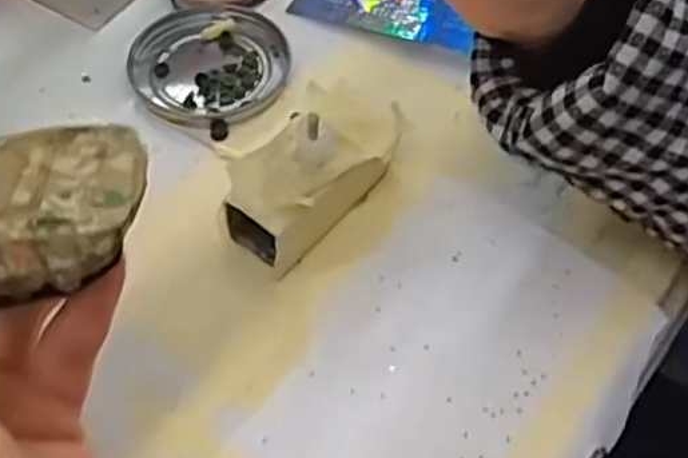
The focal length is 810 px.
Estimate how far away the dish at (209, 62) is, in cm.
40.7
